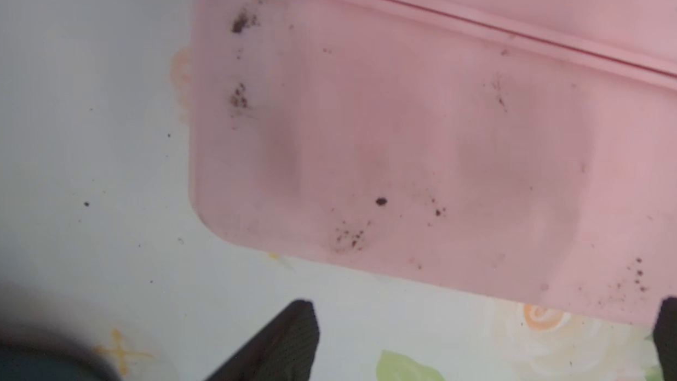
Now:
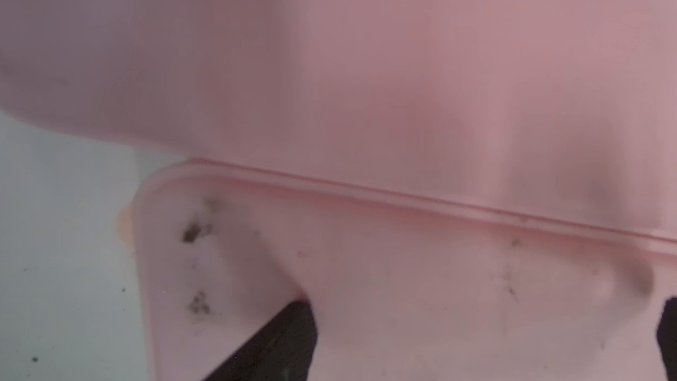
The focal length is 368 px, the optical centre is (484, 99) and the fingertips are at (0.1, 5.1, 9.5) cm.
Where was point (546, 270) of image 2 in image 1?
[531, 85]
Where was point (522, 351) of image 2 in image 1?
[511, 168]
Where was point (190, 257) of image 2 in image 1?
[236, 48]
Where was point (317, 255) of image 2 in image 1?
[339, 52]
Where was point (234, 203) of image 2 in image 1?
out of view
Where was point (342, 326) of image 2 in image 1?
[354, 127]
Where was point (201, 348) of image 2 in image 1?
[236, 145]
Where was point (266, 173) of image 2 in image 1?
out of view
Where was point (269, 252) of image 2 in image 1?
[298, 45]
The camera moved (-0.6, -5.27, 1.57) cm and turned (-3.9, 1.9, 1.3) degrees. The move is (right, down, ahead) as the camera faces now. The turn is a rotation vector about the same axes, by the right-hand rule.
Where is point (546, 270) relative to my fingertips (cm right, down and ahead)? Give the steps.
Same point in image 1: (531, 85)
Lens distortion: small
Corrected for the turn = (531, 85) rotated by (3.9, -1.9, -1.3) degrees = (518, 59)
Parallax in y = 59 − 270 = -211 px
Pixels from centre = 59 − 99 = -40 px
Depth = (focal length × move down − pixels from centre × move ahead) ÷ parallax = (368 × (-5.27) − (-40) × 1.57) ÷ (-211) = (-1939.36 − (-62.8)) ÷ (-211) = -1876.56 ÷ (-211) = 8.9 cm
Right of the camera ≈ 1.5 cm
Down from the camera ≈ 3.8 cm
Offset = (right, down, depth) − fingertips = (1.5, 3.8, 8.9) − (0.1, 5.1, 9.5) = (1.4, -1.3, -0.6) cm
Between the fingers? maybe
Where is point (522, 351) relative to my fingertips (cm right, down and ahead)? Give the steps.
Same point in image 1: (511, 168)
Lens distortion: small
Corrected for the turn = (511, 168) rotated by (3.9, -1.9, -1.3) degrees = (500, 142)
Parallax in y = 142 − 351 = -209 px
Pixels from centre = 142 − 99 = 43 px
Depth = (focal length × move down − pixels from centre × move ahead) ÷ parallax = (368 × (-5.27) − 43 × 1.57) ÷ (-209) = (-1939.36 − 67.51) ÷ (-209) = -2006.87 ÷ (-209) = 9.6 cm
Right of the camera ≈ 1.0 cm
Down from the camera ≈ 6.1 cm
Offset = (right, down, depth) − fingertips = (1.0, 6.1, 9.6) − (0.1, 5.1, 9.5) = (0.9, 1.0, 0.1) cm
Between the fingers? yes
